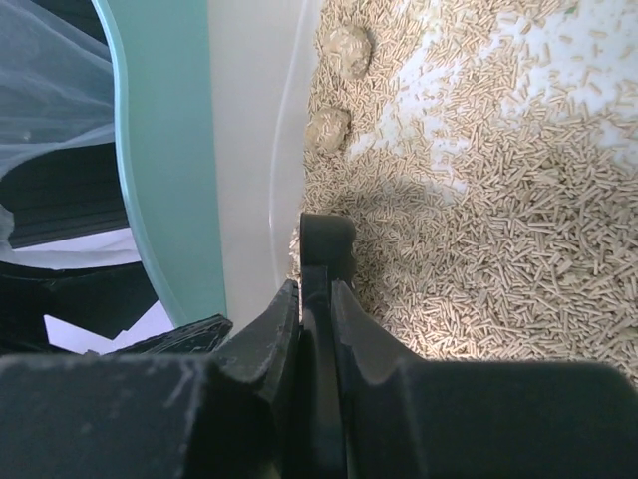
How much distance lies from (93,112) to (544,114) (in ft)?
0.819

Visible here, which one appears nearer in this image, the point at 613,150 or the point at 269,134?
the point at 613,150

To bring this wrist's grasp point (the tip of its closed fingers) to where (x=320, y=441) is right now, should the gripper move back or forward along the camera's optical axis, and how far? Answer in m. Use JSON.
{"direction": "back", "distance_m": 0.068}

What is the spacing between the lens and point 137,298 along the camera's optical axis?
11.12 inches

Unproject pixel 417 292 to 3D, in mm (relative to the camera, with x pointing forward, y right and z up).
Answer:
(226, 56, -29)

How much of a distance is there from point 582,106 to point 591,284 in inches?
3.01

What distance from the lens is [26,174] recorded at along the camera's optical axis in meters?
0.231

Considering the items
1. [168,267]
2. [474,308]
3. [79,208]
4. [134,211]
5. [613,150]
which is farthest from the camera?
[79,208]

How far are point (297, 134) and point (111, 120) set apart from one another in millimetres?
129

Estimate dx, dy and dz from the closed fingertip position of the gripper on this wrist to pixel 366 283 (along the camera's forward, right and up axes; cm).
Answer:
(11.7, 3.3, -1.1)

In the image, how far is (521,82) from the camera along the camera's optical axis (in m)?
0.184

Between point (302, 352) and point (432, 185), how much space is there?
157 mm

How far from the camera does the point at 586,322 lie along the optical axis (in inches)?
6.47

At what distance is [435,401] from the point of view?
0.031 metres

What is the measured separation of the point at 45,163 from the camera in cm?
23.3

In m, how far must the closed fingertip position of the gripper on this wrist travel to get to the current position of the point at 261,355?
0.073

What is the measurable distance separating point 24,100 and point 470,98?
0.245 metres

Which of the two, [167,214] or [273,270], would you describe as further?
[273,270]

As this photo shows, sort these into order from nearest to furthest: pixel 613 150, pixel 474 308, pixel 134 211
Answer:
1. pixel 613 150
2. pixel 474 308
3. pixel 134 211

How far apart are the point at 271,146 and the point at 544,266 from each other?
0.203m

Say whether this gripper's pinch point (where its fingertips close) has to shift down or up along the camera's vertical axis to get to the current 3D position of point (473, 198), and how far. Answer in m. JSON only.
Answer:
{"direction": "up", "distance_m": 0.041}

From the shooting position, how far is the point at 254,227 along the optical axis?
0.304 m

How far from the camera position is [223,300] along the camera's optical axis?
297 millimetres

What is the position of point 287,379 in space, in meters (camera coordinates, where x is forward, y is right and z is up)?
(0.086, -0.007, -0.030)

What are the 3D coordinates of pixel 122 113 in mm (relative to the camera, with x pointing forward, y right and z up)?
(213, -110, 71)

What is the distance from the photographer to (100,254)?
13.84 inches
